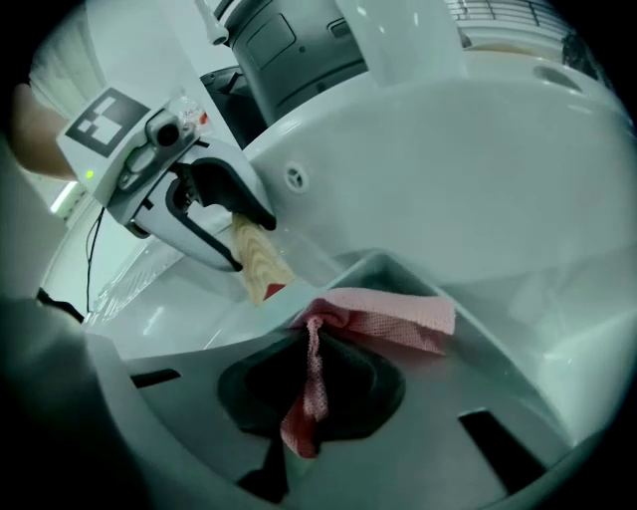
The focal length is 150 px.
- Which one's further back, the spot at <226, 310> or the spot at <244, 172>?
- the spot at <226, 310>
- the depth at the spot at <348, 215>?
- 103 mm
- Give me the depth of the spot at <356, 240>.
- 113 mm
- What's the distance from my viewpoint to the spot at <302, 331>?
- 100 mm
